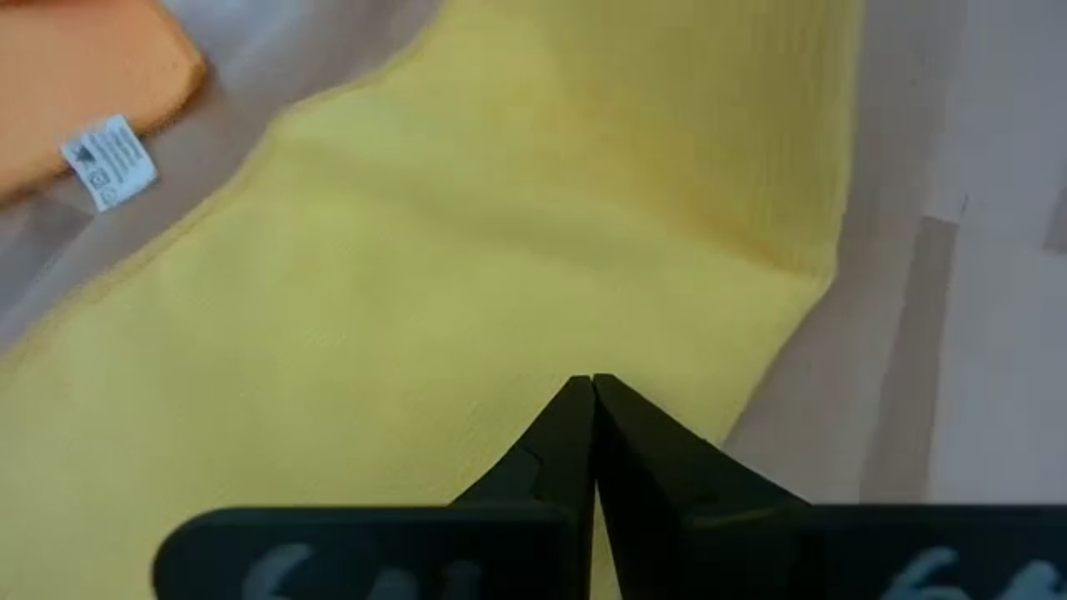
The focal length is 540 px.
Query: What gripper opening do I need for the small white woven label? Measure in cm. Leave out the unit.
Result: 2.1
Query: In the actual world, the yellow towel @ x=499, y=250 is how far from the small white woven label @ x=110, y=159? Measure in cm. Leave out the unit.
Result: 13.3
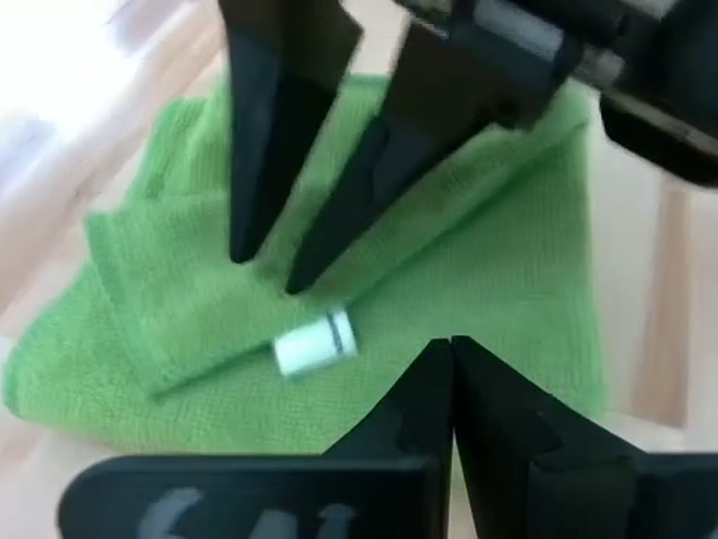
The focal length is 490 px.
Query: What gripper opening do I need for the small white tag? Measure in cm. Leave out the unit.
Result: 1.3
Query: In the actual world, the small white tag @ x=314, y=345 is how far from the folded green towel @ x=473, y=285? Measure in cm. Leave out the unit.
Result: 5.2
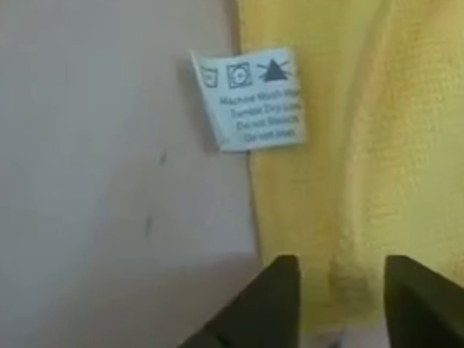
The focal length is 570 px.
Query: What gripper opening do I need for the tag? Measure in cm. Leave out the unit.
Result: 2.1
